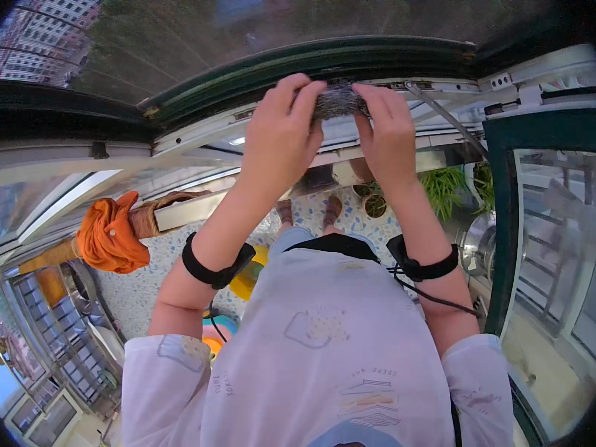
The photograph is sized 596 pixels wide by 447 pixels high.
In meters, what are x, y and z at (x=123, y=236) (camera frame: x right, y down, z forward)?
(-0.328, 0.025, 0.341)

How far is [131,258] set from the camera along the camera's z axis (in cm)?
36.0

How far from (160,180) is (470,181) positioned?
1.88 meters

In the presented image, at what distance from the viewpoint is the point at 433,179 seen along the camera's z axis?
106.0 centimetres

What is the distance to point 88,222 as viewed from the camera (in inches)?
13.90

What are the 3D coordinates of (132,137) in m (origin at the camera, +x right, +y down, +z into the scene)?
(-0.244, -0.128, 0.258)

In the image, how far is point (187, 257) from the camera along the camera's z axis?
259mm

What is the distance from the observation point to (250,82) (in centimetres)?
26.3

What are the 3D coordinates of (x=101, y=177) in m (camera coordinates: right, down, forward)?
(-0.339, -0.080, 0.283)

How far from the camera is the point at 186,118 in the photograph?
11.07 inches

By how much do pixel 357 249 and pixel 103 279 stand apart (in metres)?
2.25

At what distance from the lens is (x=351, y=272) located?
396 mm

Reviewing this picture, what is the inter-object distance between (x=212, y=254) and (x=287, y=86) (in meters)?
0.20

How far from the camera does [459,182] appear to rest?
108.1 cm

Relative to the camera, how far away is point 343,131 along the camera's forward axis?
37.8cm
